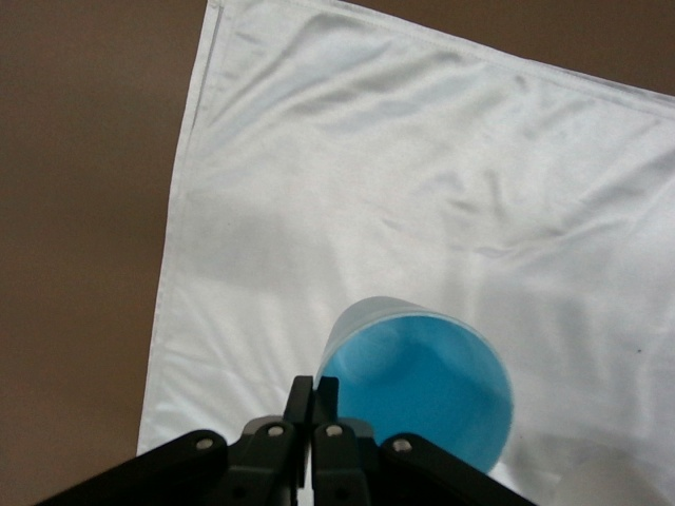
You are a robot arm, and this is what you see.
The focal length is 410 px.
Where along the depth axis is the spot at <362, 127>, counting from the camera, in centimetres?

34.0 centimetres

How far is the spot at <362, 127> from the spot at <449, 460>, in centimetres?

28.5 centimetres

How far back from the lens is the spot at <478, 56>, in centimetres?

31.9 centimetres

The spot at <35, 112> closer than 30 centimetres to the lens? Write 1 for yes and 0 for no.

0

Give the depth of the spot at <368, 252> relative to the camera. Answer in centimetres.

36.5 centimetres

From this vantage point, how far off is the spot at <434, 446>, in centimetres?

11.0 centimetres

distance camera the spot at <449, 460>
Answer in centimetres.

10.4 centimetres

